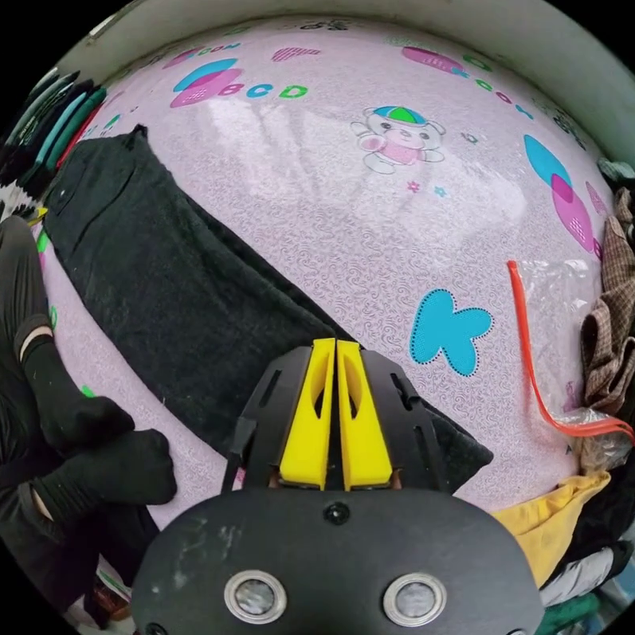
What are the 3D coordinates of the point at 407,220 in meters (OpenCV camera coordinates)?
(0.108, -0.121, 0.247)

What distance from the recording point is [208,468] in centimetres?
23.3

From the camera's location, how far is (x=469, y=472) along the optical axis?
190mm

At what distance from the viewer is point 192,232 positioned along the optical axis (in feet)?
0.853

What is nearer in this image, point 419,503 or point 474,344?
point 419,503

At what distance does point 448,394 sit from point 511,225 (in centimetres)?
26.0

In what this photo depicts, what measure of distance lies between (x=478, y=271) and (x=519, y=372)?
0.151 m

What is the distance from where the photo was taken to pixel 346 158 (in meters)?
0.262

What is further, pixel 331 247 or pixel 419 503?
pixel 331 247

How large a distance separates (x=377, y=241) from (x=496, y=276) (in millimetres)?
168

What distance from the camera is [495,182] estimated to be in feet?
0.772

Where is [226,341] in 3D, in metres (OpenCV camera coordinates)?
(-0.105, 0.026, 0.245)

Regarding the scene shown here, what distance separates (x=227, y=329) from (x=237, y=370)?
0.155 feet

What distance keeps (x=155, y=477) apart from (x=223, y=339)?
0.740ft

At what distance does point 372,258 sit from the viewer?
0.246 m

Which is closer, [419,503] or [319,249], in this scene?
[419,503]

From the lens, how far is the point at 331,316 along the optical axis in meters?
0.243

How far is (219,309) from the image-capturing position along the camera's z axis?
9.74 inches

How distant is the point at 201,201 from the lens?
27.2cm

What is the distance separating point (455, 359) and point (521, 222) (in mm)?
237

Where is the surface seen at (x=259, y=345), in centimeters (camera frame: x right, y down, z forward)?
(-6.4, 3.0, 24.1)
